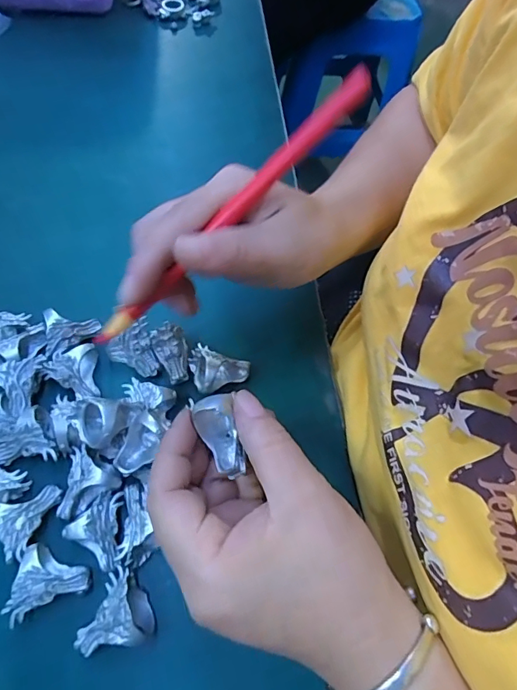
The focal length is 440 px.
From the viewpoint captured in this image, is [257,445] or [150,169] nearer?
[257,445]

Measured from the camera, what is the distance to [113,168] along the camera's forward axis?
0.371m

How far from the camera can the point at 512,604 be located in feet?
0.506

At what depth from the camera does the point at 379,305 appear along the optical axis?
0.234 meters

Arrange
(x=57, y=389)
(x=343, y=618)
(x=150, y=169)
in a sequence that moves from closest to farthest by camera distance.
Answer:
(x=343, y=618) → (x=57, y=389) → (x=150, y=169)

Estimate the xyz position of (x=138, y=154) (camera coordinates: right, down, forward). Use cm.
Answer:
(-10.8, -17.1, 38.0)

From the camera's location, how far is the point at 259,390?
12.03 inches

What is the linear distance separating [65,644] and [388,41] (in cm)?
119.3

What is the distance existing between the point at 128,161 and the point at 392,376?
29.8 centimetres

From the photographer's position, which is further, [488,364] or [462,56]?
[462,56]

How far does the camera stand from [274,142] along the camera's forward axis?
0.414m

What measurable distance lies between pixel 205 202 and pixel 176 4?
0.422m

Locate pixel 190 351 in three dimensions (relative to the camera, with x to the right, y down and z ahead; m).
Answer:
(-0.046, 0.003, 0.301)

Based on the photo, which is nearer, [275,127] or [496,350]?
[496,350]

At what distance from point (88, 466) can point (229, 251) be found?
0.152m

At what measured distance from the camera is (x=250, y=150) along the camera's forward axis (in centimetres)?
41.0

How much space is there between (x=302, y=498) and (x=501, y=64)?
7.85 inches

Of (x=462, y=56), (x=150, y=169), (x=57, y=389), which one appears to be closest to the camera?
(x=462, y=56)

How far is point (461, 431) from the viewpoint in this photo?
0.607ft

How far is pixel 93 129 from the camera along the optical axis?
1.246 feet

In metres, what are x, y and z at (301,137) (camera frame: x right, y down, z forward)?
(0.019, -0.094, 0.191)

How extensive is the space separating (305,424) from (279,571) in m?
0.137

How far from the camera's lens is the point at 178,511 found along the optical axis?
0.180 m
